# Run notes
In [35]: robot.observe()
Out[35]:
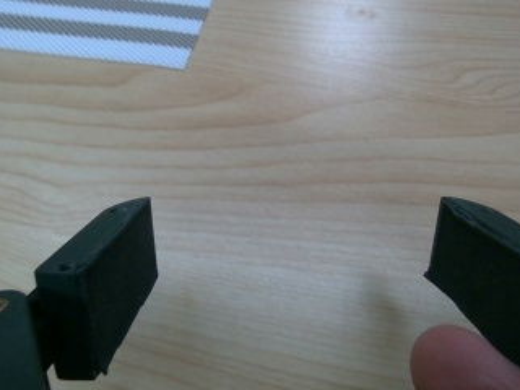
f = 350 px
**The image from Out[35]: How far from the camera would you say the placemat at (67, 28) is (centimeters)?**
18.0 cm

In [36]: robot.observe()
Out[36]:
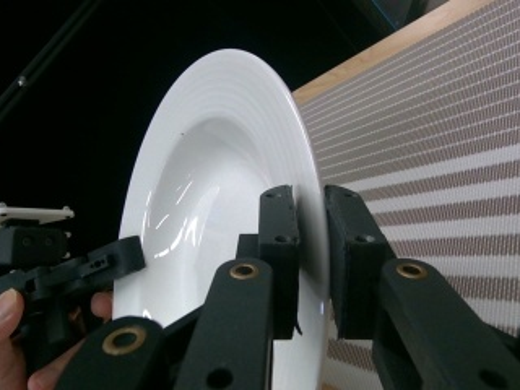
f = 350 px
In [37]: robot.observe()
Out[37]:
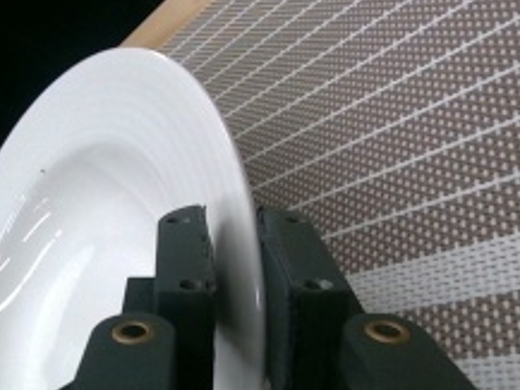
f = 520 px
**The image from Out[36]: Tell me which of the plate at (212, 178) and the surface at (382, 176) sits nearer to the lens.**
The plate at (212, 178)

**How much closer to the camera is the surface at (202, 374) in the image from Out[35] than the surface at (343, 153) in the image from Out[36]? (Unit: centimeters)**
22.0 cm

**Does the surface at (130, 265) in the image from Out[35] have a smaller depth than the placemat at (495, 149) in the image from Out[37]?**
Yes

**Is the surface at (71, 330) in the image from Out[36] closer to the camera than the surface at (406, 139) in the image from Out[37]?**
No

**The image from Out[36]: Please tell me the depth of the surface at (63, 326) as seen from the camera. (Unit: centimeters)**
25.7 cm

